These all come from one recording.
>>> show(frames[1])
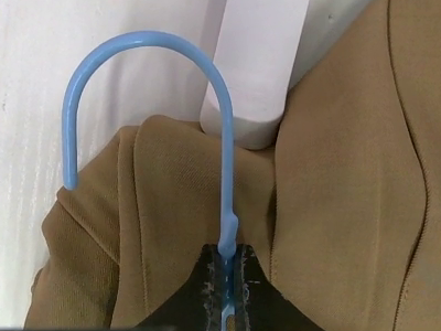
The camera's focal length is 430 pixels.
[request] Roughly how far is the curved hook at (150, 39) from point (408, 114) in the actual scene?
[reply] approximately 0.094m
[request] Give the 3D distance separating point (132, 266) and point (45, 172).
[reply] approximately 0.057m
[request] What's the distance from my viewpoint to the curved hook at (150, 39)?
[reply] approximately 0.144m
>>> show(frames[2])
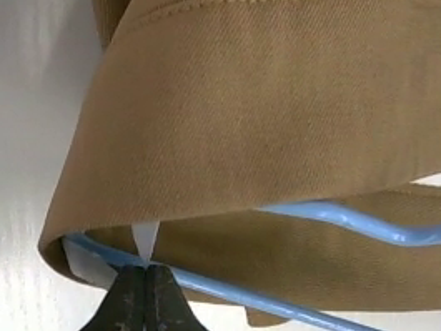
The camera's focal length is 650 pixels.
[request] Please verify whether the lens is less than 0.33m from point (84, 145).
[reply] yes
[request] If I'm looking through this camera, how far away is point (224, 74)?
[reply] approximately 0.151m
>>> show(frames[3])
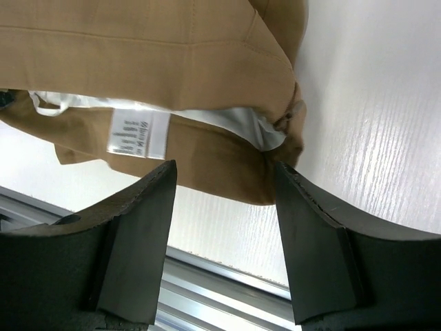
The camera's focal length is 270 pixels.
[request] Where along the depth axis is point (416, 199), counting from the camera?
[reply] approximately 0.203m
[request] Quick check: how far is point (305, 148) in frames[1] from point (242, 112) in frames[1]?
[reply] approximately 0.026m
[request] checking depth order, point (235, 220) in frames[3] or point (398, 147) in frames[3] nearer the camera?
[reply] point (398, 147) in frames[3]
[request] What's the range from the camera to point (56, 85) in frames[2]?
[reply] approximately 0.177m
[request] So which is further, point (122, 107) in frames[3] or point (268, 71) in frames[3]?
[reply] point (122, 107) in frames[3]
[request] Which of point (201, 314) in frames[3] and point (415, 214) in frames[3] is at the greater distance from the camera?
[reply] point (201, 314) in frames[3]
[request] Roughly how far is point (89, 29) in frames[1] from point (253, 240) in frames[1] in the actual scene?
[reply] approximately 0.101m
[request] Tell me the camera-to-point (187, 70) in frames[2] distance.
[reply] approximately 0.148m
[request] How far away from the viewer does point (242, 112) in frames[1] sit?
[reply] approximately 0.156m
